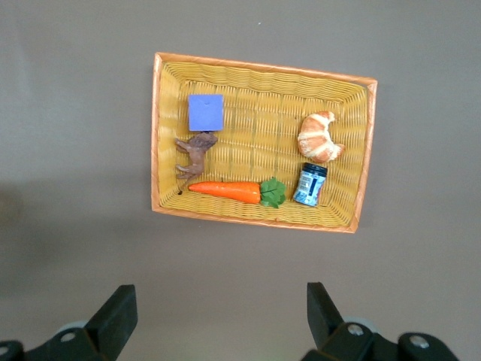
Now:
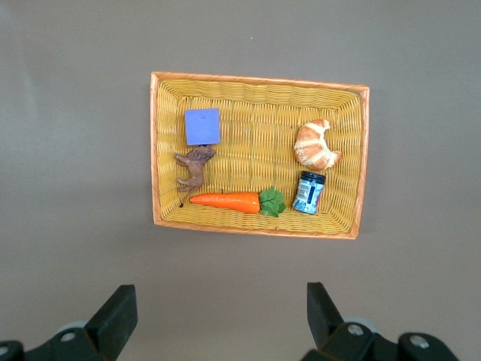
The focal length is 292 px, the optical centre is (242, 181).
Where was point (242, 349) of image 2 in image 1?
[235, 339]
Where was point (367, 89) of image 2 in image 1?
[374, 82]
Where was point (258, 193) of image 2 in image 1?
[259, 183]
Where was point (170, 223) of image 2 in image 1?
[169, 211]
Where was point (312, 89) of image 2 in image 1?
[319, 79]
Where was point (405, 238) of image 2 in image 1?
[402, 233]
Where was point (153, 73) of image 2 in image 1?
[157, 53]
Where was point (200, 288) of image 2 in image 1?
[195, 277]
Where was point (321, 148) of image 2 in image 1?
[325, 140]
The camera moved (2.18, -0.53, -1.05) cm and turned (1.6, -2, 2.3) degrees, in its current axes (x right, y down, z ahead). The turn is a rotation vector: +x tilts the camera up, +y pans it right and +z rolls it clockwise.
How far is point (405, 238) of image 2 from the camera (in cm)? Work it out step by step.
Same point in image 1: (402, 233)
Lens distortion: small
With the camera's turn undone = (402, 233) rotated by (-1.6, 2, -2.3) degrees = (419, 236)
Shift in x = 419 - 405 = 14 px
Pixels from centre = 419 - 242 = 177 px
Depth = (focal length × move right - pixels from centre × move ahead) / shift = (292 × 2.18 - 177 × (-1.05)) / 14 = (636.56 - (-185.85)) / 14 = 822.41 / 14 = 58.7 cm
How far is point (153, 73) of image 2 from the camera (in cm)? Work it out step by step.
Same point in image 1: (157, 53)
Lens distortion: small
With the camera's turn undone = (157, 53) rotated by (-1.6, 2, -2.3) degrees = (164, 67)
Shift in x = 164 - 153 = 11 px
Pixels from centre = 164 - 242 = -78 px
Depth = (focal length × move right - pixels from centre × move ahead) / shift = (292 × 2.18 - (-78) × (-1.05)) / 11 = (636.56 - 81.9) / 11 = 554.66 / 11 = 50.4 cm
